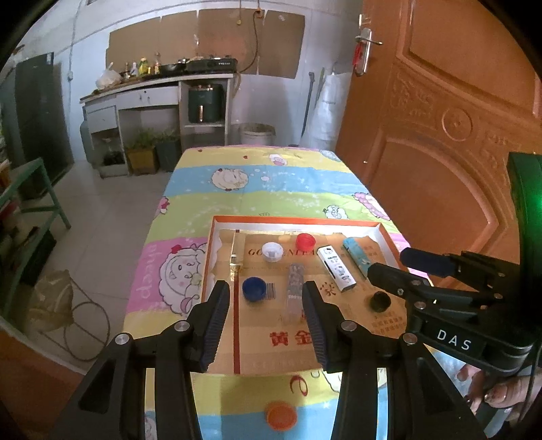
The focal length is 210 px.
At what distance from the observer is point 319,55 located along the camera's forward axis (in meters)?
1.30

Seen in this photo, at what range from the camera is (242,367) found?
0.17 metres

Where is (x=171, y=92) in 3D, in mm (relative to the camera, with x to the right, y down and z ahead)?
(-629, -907, 1029)

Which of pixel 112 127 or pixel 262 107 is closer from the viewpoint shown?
pixel 112 127

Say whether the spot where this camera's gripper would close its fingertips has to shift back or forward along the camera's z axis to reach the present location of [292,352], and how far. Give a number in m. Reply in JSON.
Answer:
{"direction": "forward", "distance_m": 0.067}

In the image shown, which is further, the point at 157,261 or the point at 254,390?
the point at 157,261

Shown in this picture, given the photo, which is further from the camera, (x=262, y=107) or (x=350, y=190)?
(x=262, y=107)

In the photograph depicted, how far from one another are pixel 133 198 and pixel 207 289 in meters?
1.35

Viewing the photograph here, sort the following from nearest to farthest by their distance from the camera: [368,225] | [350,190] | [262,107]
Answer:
[368,225], [350,190], [262,107]

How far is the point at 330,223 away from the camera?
1.133ft

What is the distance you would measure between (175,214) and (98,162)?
1729 mm

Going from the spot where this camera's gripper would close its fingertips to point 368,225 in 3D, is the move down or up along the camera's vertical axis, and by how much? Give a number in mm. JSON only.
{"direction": "up", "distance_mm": 45}

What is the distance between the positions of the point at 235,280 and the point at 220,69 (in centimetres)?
129.2

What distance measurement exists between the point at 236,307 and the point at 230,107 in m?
1.44

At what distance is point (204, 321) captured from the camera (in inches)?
3.22

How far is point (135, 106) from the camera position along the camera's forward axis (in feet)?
3.38

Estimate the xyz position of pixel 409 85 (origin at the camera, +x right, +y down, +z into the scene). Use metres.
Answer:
(0.407, -0.422, 0.385)

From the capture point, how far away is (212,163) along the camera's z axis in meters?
0.52

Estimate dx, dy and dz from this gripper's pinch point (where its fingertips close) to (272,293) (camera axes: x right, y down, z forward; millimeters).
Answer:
(7, 46, 133)

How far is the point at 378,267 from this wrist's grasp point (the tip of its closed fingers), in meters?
0.09

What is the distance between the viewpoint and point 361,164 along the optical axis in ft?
2.21

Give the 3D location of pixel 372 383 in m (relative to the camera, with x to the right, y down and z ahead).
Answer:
(0.033, 0.048, 0.046)

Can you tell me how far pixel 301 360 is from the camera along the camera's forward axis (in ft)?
0.61

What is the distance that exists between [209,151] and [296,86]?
57.29 inches

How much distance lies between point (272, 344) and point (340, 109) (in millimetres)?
1356

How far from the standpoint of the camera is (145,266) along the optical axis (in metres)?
0.27

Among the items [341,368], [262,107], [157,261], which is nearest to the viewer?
[341,368]
